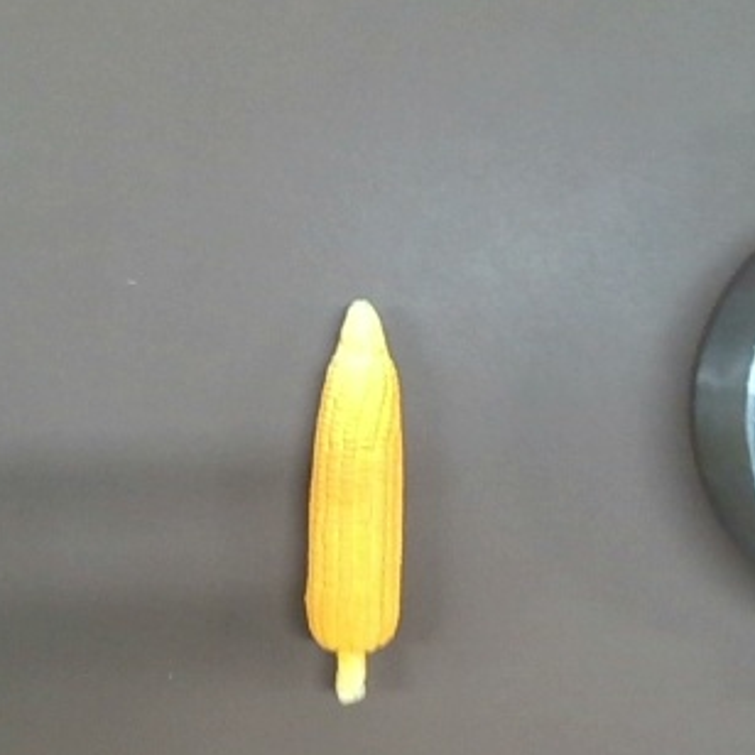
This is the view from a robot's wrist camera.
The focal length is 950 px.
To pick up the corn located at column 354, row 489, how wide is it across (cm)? It measures about 4.6 centimeters.
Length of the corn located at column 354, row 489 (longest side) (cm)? Probably 20.7 centimeters.
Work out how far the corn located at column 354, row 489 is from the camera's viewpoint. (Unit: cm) Estimated at 46.6 centimeters.
